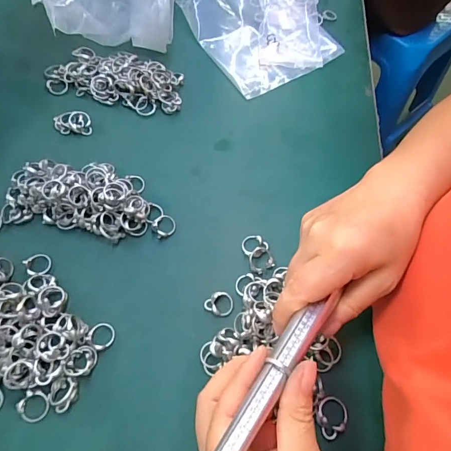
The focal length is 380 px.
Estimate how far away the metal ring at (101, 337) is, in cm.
31.1
